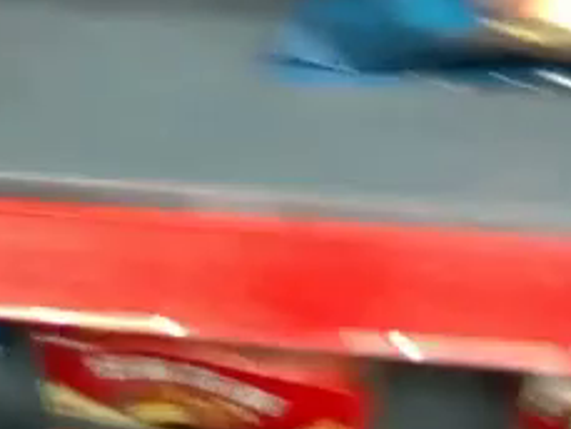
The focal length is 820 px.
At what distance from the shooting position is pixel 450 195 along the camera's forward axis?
10.89 inches

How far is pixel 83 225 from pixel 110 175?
1.9 centimetres

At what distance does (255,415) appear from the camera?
1.902ft

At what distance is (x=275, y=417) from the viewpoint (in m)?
0.576

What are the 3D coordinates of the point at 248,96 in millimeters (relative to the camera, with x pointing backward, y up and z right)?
(-308, 45, -13)

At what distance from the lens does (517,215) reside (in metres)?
0.273

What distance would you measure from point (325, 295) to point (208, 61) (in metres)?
0.108

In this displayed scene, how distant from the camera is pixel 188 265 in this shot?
0.899 ft

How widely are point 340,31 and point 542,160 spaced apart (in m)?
0.088

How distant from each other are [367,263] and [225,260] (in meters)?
0.047

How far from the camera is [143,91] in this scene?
30.8 centimetres

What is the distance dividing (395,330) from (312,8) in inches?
5.00

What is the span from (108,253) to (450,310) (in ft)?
0.380

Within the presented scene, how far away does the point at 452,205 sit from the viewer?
0.899 feet

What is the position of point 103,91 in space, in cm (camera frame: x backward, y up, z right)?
(-30.8, 4.7, -6.8)

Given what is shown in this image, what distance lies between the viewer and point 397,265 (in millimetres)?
272

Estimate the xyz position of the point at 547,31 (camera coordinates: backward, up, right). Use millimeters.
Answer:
(-304, 68, 97)

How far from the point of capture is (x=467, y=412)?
67.5 centimetres
